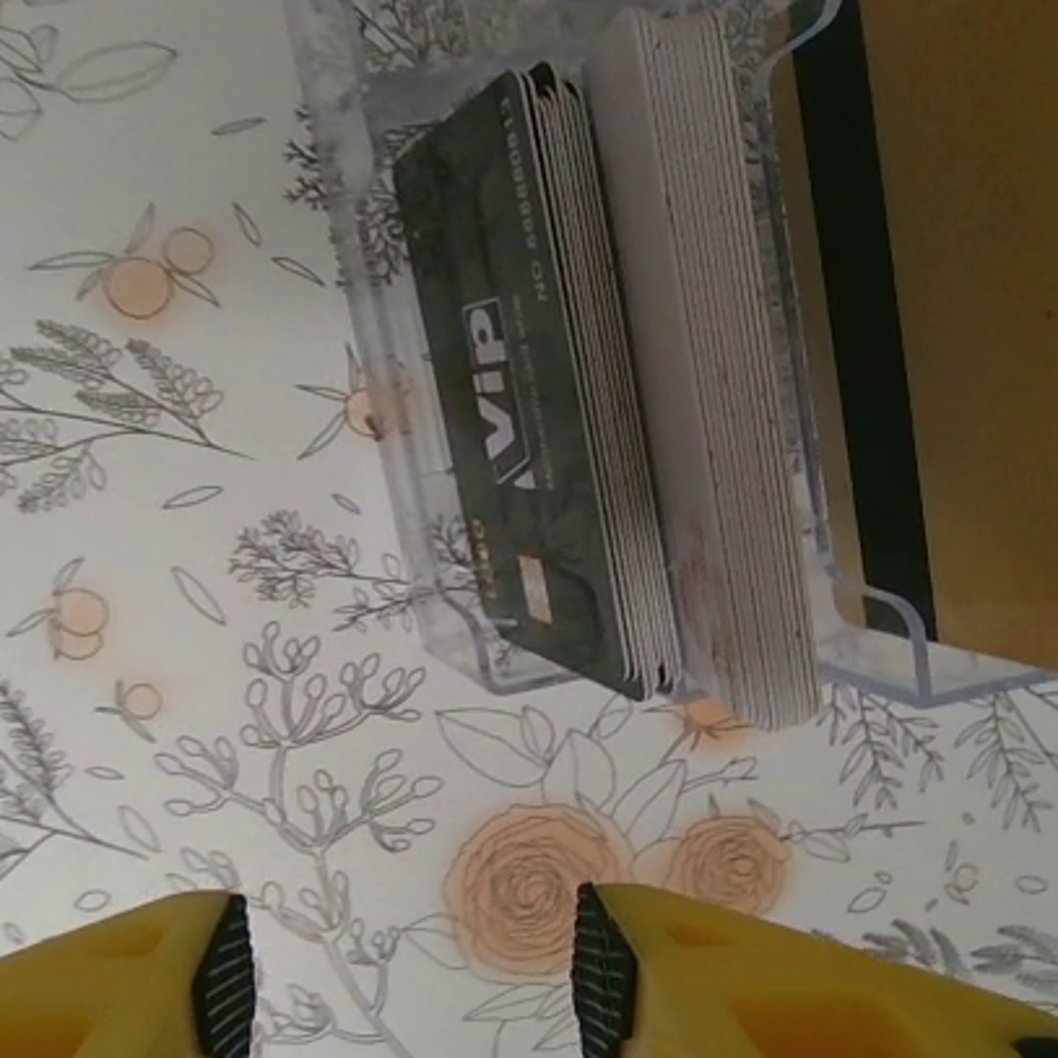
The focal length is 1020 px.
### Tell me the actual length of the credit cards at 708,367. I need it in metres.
0.086

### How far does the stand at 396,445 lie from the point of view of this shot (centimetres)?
19.2

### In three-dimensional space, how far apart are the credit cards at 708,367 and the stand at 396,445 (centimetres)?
7.9

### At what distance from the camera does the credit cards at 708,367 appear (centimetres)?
12.3

